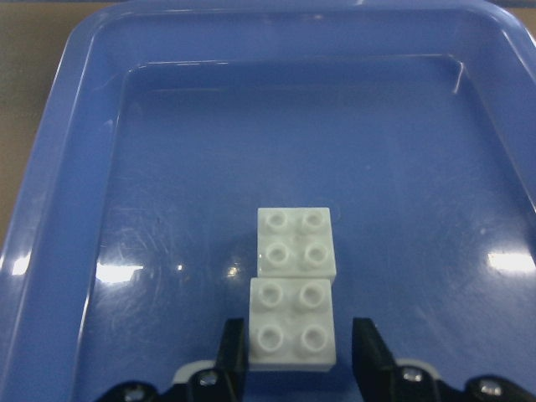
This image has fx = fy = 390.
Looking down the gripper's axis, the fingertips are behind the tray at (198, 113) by 3 inches.
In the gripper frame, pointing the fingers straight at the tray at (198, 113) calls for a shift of 2 inches to the left and 4 inches up.
